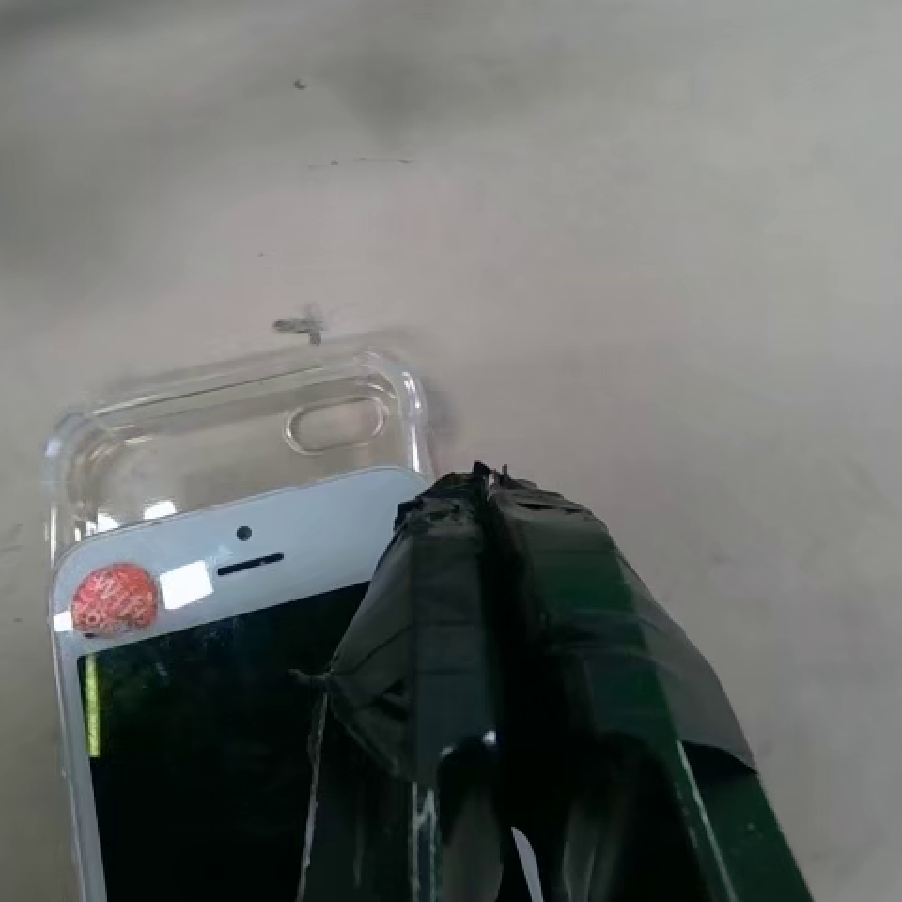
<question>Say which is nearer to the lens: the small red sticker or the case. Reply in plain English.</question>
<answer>In this photo, of the small red sticker and the case, the one closer to the camera is the small red sticker.</answer>
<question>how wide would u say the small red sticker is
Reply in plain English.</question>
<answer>The true width of the small red sticker is 1.2cm.</answer>
